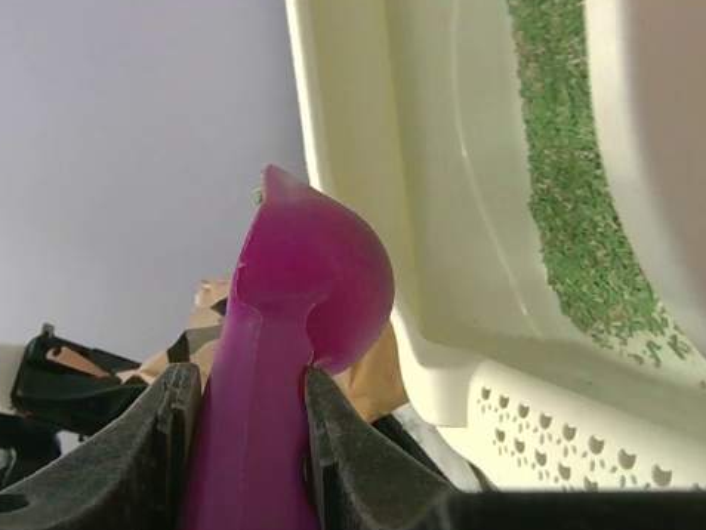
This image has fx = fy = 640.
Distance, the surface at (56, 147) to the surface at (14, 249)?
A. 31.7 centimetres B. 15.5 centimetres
B.
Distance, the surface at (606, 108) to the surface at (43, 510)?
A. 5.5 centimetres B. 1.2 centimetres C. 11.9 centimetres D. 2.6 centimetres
C.
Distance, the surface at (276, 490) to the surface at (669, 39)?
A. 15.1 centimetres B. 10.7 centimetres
B.
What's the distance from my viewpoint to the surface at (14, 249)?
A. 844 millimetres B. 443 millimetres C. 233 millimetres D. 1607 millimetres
A.
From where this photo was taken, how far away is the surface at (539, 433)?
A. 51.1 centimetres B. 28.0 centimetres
B.
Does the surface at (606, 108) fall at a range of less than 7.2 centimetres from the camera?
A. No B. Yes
A.
